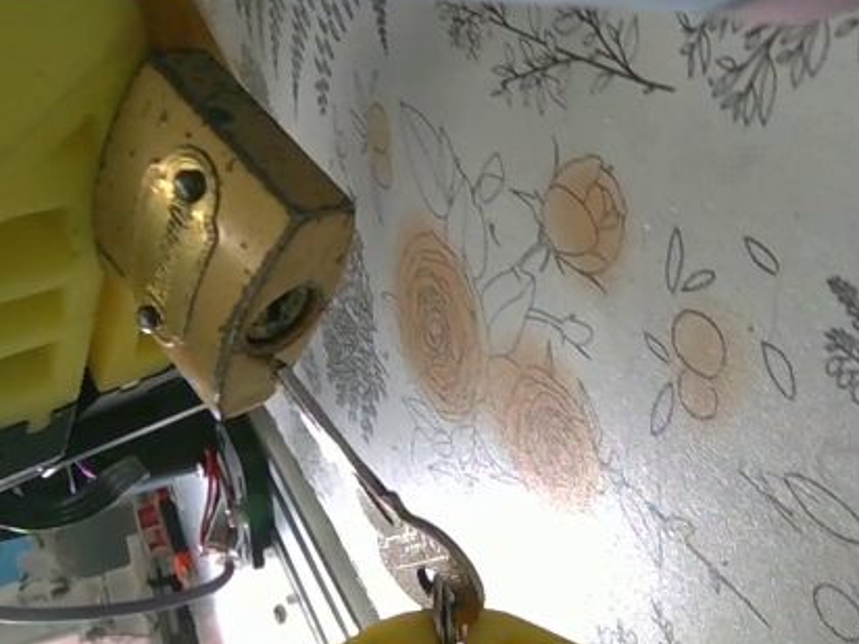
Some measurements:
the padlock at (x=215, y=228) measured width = 2.9 cm
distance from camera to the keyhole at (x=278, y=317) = 8.4 cm
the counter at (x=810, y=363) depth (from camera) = 8.2 cm
